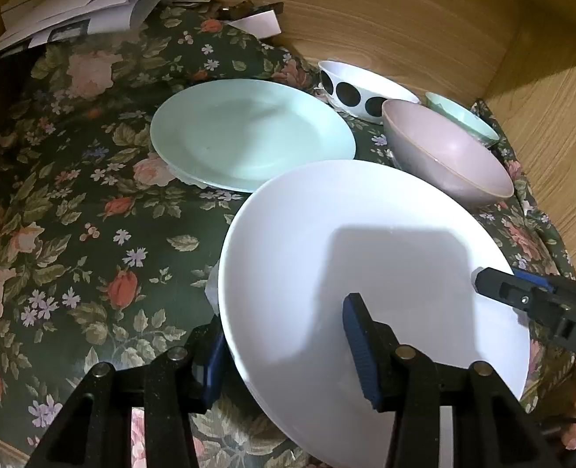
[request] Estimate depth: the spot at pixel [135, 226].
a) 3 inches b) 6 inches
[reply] b
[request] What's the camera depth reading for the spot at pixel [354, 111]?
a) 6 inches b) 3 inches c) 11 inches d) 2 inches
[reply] c
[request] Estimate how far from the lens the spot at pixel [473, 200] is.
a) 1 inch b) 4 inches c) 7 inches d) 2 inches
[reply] c
